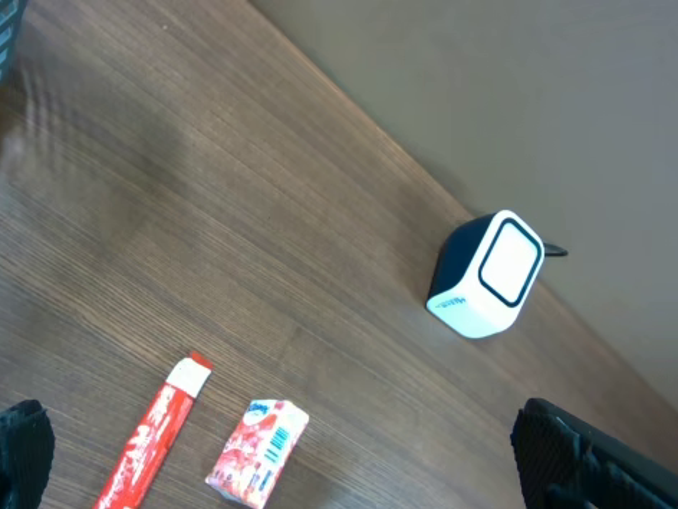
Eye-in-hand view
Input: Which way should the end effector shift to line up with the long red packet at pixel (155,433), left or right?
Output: Should be left.
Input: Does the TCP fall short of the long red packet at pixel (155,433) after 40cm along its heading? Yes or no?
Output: no
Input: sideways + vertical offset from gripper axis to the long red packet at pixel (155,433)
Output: You'd move 9.2cm to the left and 18.5cm down.
